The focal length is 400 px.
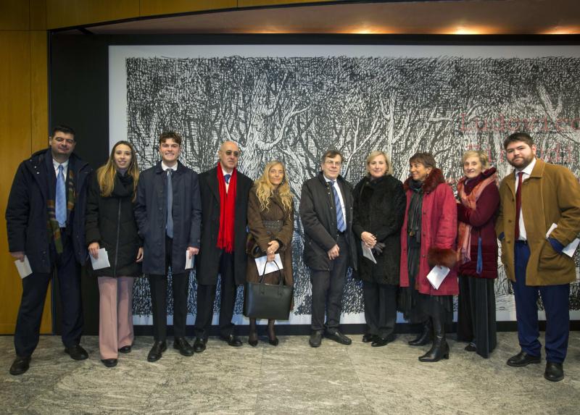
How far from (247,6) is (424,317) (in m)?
3.19

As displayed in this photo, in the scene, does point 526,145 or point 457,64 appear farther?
point 457,64

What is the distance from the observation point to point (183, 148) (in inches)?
159

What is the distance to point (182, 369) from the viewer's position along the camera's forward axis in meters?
3.09

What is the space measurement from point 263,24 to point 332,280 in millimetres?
2597

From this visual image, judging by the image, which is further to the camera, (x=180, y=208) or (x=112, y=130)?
(x=112, y=130)

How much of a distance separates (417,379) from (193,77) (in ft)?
11.1

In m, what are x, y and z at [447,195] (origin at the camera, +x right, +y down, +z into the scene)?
(1.29, -0.10, 3.28)

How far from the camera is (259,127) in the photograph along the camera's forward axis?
405 cm

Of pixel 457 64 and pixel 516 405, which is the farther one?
pixel 457 64

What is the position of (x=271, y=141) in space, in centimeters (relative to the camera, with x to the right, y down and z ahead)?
(-19, -67, 405)

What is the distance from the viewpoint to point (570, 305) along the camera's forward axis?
13.6 ft

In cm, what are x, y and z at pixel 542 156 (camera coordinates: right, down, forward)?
(261, -52, 413)

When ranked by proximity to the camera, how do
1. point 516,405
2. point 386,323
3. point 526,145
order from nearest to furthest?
1. point 516,405
2. point 526,145
3. point 386,323

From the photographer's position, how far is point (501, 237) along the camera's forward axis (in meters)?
3.24

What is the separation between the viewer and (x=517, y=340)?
12.5ft

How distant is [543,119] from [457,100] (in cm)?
92

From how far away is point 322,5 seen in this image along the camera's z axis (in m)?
3.48

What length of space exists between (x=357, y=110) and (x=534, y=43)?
1.95m

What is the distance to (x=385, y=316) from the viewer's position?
3715mm

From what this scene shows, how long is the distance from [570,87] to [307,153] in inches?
111

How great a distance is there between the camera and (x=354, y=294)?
13.5 ft

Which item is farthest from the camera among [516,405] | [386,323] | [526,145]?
[386,323]
